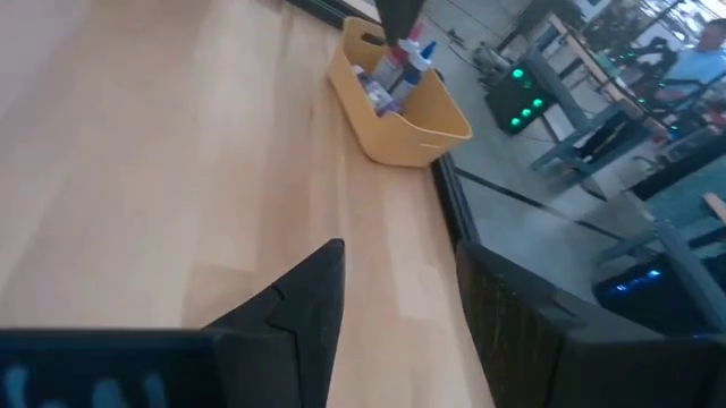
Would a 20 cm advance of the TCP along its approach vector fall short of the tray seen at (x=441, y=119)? yes
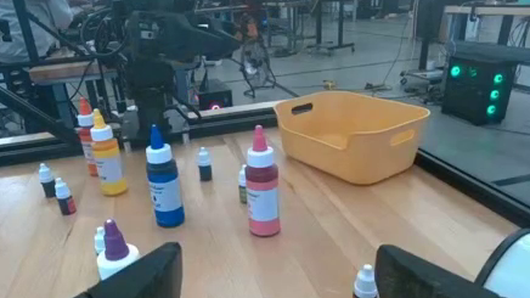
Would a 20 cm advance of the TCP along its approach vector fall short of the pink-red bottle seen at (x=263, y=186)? yes
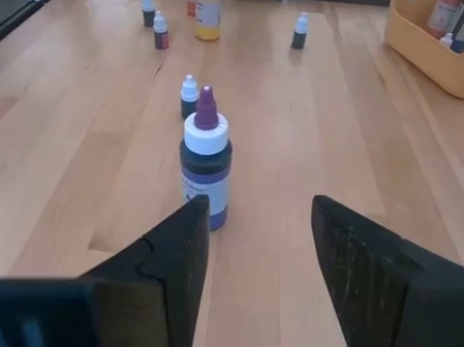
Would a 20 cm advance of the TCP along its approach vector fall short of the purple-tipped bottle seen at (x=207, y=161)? no
